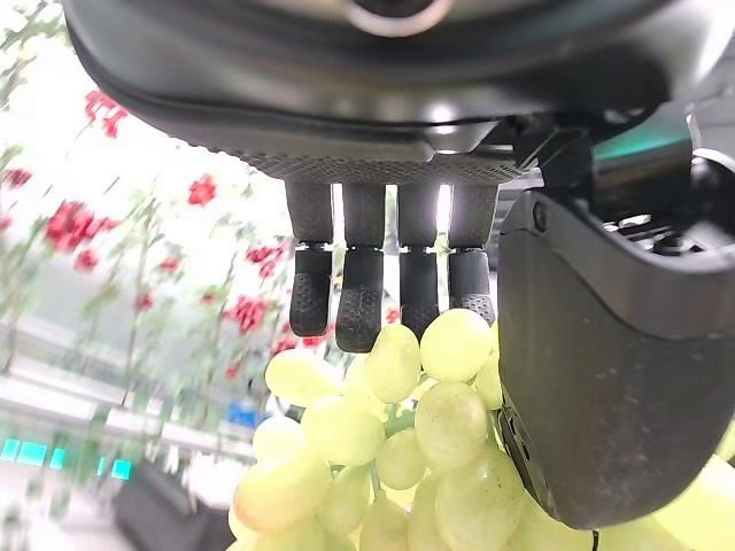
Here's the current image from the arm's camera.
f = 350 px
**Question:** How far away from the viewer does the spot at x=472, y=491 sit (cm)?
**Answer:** 8.8 cm.

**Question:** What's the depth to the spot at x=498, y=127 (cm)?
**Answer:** 6.4 cm.

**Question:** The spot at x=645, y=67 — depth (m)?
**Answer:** 0.045 m.

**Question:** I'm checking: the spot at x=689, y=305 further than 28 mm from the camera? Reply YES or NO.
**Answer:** YES.

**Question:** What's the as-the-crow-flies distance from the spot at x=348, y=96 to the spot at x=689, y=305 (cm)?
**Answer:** 5.6 cm.

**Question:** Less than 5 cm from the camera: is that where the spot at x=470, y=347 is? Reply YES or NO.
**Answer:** NO.

